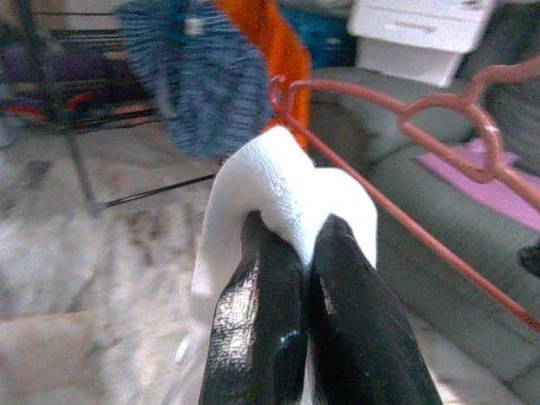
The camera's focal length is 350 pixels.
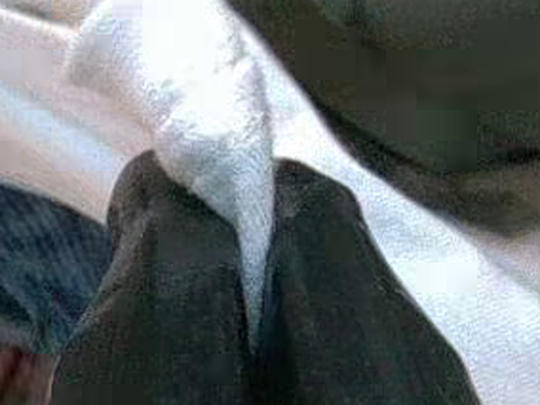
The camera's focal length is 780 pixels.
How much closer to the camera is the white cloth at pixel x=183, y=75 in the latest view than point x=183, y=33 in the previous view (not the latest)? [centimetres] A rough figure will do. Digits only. 71
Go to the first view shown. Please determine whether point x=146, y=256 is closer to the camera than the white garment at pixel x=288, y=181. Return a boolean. False
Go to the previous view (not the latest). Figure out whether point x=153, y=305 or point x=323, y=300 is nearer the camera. point x=323, y=300
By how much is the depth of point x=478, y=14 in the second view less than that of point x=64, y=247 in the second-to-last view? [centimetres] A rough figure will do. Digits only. 19
